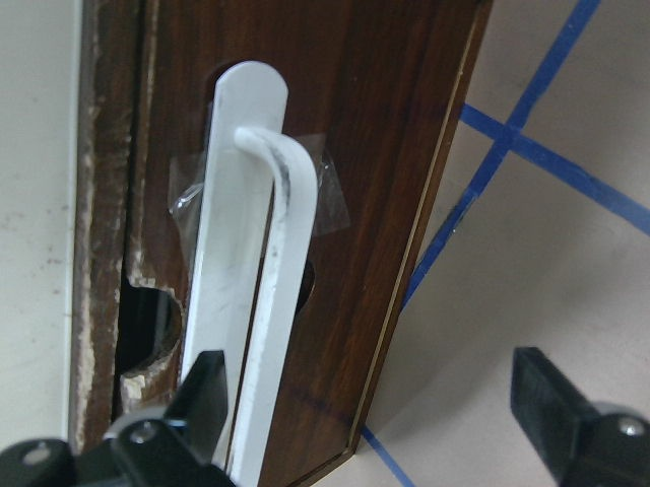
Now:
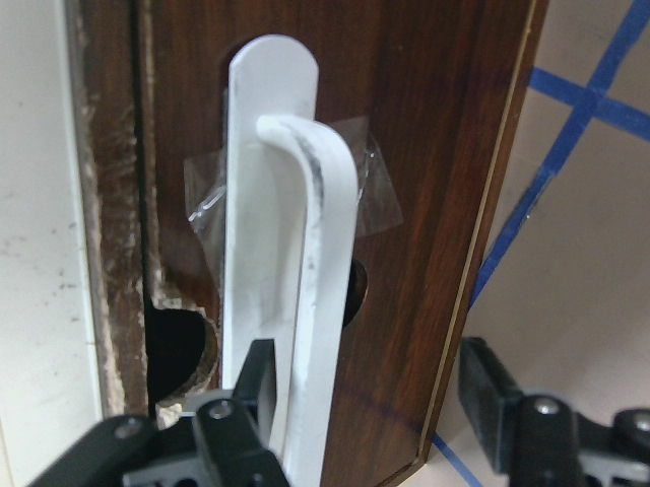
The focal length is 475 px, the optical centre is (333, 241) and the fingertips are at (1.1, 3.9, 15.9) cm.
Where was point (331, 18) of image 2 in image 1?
[300, 51]
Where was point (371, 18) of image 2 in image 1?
[332, 53]
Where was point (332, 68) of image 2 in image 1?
[299, 92]
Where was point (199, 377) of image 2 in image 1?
[162, 353]
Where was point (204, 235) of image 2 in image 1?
[181, 224]
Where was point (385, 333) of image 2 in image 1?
[326, 327]
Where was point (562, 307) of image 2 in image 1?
[478, 310]
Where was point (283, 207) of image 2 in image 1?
[250, 205]
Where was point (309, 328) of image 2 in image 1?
[268, 306]
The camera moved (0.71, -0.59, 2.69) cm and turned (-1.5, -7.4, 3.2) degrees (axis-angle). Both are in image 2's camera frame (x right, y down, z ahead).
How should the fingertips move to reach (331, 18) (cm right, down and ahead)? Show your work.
Match in image 1: (300, 51)
Lens distortion: small
Corrected for the turn = (300, 51) rotated by (1.5, 7.4, -3.2) degrees = (350, 37)
Parallax in x = 350 - 331 = 19 px
Pixels from centre = 350 - 333 = 17 px
Depth = (focal length * move right - pixels from centre * move ahead) / parallax = (475 * 0.71 - 17 * 2.69) / 19 = (337.25 - 45.73) / 19 = 291.52 / 19 = 15.3 cm
Right of the camera = (x - centre x) * depth / focal length = (331 - 333) * 15.3 / 475 = -0.1 cm
Down from the camera = (y - centre y) * depth / focal length = (18 - 241) * 15.3 / 475 = -7.2 cm
Offset = (right, down, depth) - fingertips = (-0.1, -7.2, 15.3) - (1.1, 3.9, 15.9) = (-1.2, -11.1, -0.6) cm
Between the fingers? no
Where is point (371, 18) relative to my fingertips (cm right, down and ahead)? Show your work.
Match in image 1: (332, 53)
Lens distortion: small
Corrected for the turn = (332, 53) rotated by (1.5, 7.4, -3.2) degrees = (383, 36)
Parallax in y = 36 - 18 = 18 px
Pixels from centre = 36 - 241 = -205 px
Depth = (focal length * move down - pixels from centre * move ahead) / parallax = (475 * (-0.59) - (-205) * 2.69) / 18 = (-280.25 - (-551.45)) / 18 = 271.2 / 18 = 15.1 cm
Right of the camera = (x - centre x) * depth / focal length = (371 - 333) * 15.1 / 475 = 1.2 cm
Down from the camera = (y - centre y) * depth / focal length = (18 - 241) * 15.1 / 475 = -7.1 cm
Offset = (right, down, depth) - fingertips = (1.2, -7.1, 15.1) - (1.1, 3.9, 15.9) = (0.1, -11.0, -0.8) cm
Between the fingers? no
